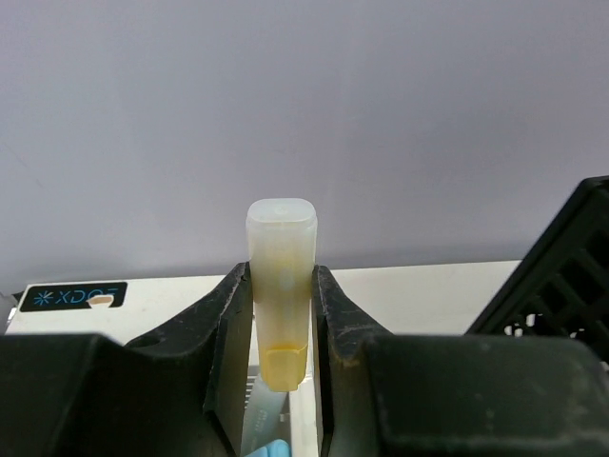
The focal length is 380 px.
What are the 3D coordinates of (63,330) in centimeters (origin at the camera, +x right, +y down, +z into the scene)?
(-25.4, 10.7, 40.1)

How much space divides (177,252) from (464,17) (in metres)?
0.35

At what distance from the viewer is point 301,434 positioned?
221mm

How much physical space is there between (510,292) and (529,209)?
284mm

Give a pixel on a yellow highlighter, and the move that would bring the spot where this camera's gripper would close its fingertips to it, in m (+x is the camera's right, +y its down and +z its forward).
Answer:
(280, 276), offset (-0.001, 0.000, -0.012)

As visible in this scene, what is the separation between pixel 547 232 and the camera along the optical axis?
0.639ft

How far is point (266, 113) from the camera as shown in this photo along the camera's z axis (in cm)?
31.0

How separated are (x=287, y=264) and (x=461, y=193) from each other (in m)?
0.34

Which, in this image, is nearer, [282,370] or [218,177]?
[282,370]

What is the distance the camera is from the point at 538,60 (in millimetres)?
298

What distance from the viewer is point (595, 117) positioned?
347 mm

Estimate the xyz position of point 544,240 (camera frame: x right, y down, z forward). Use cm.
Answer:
(13.2, 0.4, 19.7)

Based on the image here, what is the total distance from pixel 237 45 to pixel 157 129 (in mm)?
97

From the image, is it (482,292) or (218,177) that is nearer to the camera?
(218,177)

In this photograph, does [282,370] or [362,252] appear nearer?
[282,370]

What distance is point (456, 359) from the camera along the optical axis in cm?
3.2

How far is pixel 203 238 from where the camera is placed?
1.370 ft

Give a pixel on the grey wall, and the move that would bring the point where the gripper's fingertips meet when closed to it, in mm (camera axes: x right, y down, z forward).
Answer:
[304,115], offset (12, -115, 167)

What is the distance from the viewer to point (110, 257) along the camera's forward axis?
16.59 inches
